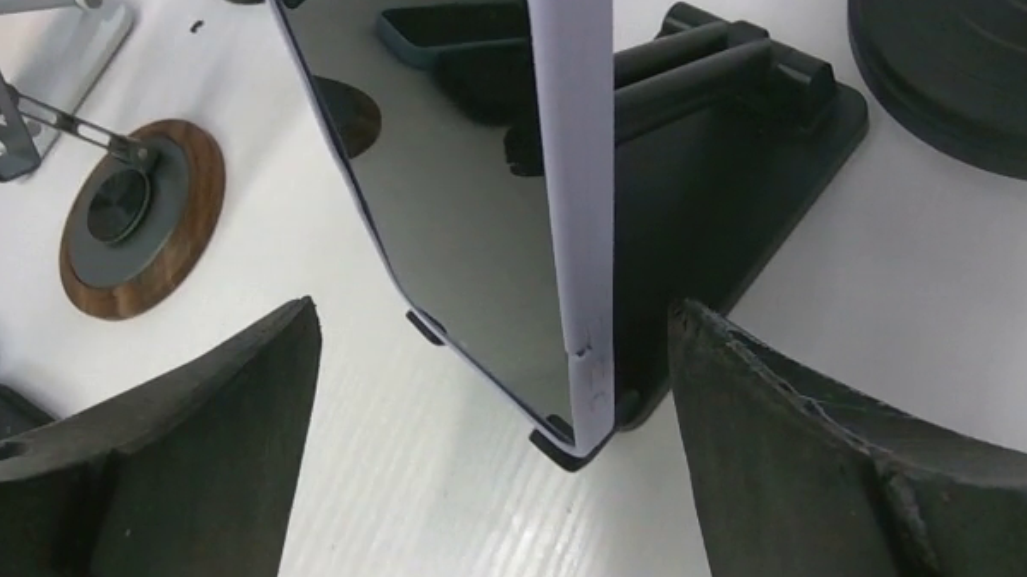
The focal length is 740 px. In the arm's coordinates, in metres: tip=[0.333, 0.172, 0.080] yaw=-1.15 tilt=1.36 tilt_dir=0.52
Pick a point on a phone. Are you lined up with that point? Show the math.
Phone: at (463, 125)
Where the gripper would land, going straight down: (493, 314)
Gap right in the image ≈ 0.018 m, after correcting for the viewing angle (in raw pixels, the point is left of the landing spot)
Gap up in the image ≈ 0.011 m
Image right, in the arm's axes = (cos(yaw), sin(yaw)) = (cos(-1.15), sin(-1.15)) = (0.408, -0.913)
Image up, in the arm's axes = (-sin(yaw), cos(yaw)) = (0.913, 0.408)
Move = gap right × image right + gap up × image up = 0.018 × (0.408, -0.913) + 0.011 × (0.913, 0.408) = (0.017, -0.012) m
New position = tip + move = (0.333, 0.172) + (0.017, -0.012) = (0.350, 0.160) m
Length of the move = √(0.017² + (-0.012)²) = 0.021 m
Lined up (within 0.02 m)? 0.021 ≥ 0.02, so no
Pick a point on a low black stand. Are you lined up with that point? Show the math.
Low black stand: at (735, 161)
Where the gripper would land, going straight down: (493, 314)
Gap right in the image ≈ 0.047 m
Gap up in the image ≈ 0.058 m
Image right, in the arm's axes = (cos(yaw), sin(yaw)) = (cos(-1.15), sin(-1.15)) = (0.408, -0.913)
Image up, in the arm's axes = (-sin(yaw), cos(yaw)) = (0.913, 0.408)
Move = gap right × image right + gap up × image up = 0.047 × (0.408, -0.913) + 0.058 × (0.913, 0.408) = (0.072, -0.019) m
New position = tip + move = (0.333, 0.172) + (0.072, -0.019) = (0.405, 0.153) m
Length of the move = √(0.072² + (-0.019)²) = 0.074 m
Lined up (within 0.02 m)? 0.074 ≥ 0.02, so no
